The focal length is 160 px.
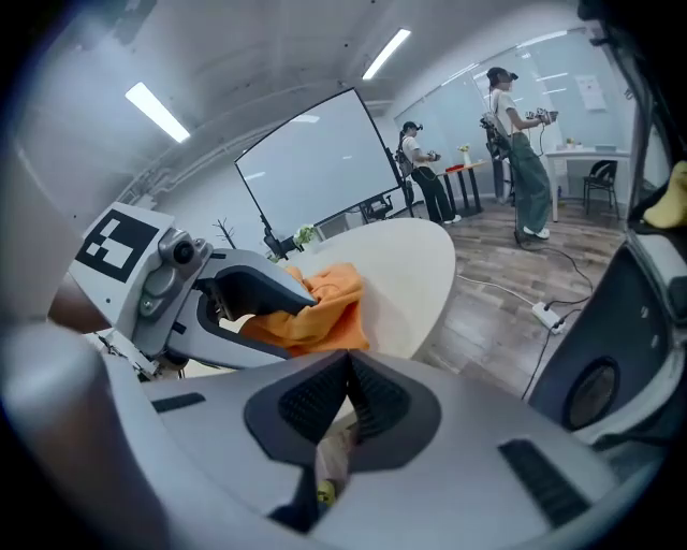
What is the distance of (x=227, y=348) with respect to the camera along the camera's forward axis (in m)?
0.08

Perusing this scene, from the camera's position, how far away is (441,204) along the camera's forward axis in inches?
83.54

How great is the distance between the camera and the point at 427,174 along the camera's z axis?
6.414 feet

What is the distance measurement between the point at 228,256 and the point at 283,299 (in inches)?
2.63

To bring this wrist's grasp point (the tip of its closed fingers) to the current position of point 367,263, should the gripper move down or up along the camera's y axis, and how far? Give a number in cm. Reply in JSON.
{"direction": "up", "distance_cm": 6.9}

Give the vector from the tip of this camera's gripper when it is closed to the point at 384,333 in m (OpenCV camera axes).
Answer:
(0.049, 0.024, 0.079)

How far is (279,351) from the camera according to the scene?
0.322 feet

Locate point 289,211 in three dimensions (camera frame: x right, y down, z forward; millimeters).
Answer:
(-529, -520, 1320)

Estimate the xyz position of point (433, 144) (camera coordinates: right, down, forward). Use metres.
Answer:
(1.817, -2.747, 2.765)

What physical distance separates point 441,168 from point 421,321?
162.95 inches

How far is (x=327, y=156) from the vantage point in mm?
1115

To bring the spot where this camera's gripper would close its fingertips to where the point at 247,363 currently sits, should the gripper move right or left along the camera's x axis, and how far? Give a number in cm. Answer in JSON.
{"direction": "left", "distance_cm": 5.9}

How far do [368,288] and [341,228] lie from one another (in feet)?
11.43

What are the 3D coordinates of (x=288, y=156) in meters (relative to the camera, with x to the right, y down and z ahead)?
(-0.503, -0.933, 1.114)

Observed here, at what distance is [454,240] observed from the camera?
5.715 feet

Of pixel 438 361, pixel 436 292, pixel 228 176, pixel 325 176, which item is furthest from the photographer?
pixel 228 176

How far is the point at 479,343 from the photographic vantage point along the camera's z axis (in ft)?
2.34

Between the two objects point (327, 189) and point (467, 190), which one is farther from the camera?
point (467, 190)

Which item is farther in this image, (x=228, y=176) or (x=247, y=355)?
(x=228, y=176)

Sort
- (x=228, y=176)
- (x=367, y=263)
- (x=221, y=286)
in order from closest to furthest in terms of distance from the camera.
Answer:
(x=221, y=286)
(x=367, y=263)
(x=228, y=176)

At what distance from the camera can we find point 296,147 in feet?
3.55

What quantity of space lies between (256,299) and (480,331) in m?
1.11

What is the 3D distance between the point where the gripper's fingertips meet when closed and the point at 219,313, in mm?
120

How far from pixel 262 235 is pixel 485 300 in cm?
343.0

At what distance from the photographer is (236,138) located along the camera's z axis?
1.97 meters

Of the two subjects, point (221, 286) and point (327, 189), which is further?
point (327, 189)

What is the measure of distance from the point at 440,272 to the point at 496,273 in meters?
1.30
